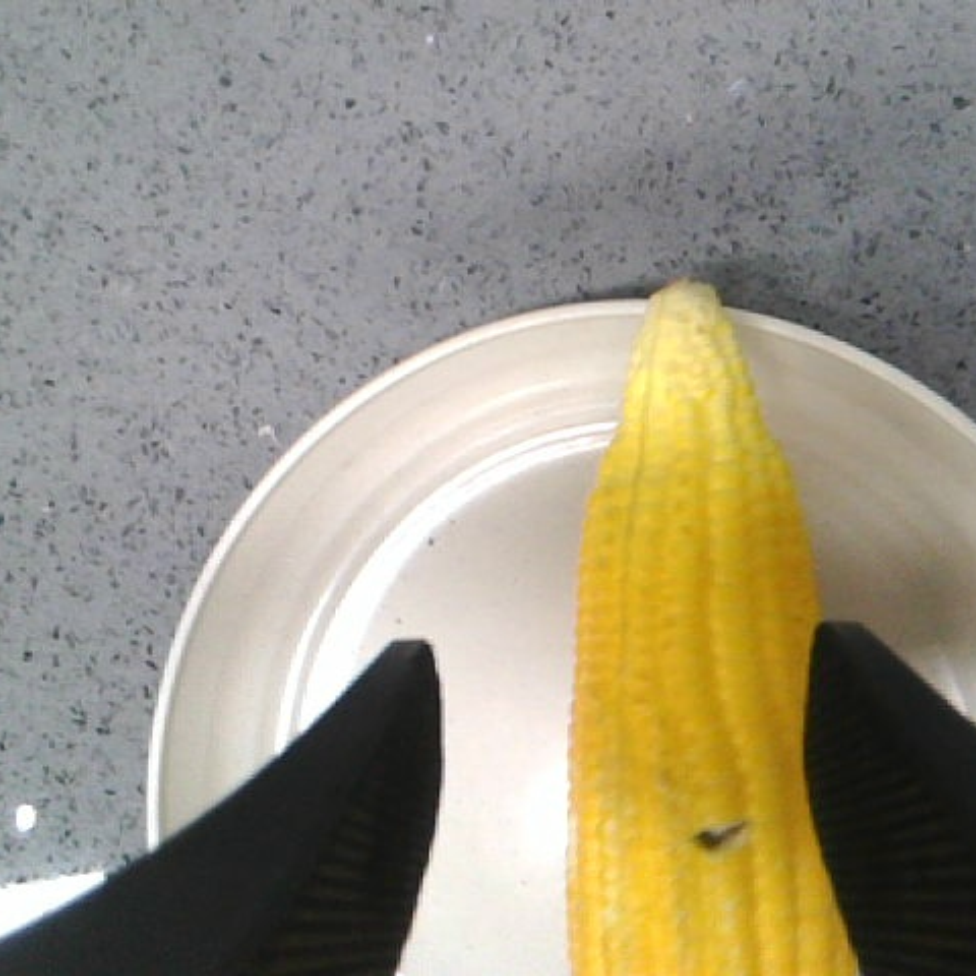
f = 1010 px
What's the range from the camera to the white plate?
22.6 cm

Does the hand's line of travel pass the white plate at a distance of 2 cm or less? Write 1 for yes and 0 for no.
0

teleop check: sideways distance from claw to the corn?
1.3 cm to the right

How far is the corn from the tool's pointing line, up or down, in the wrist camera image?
5.4 cm down

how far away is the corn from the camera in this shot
16.6 cm

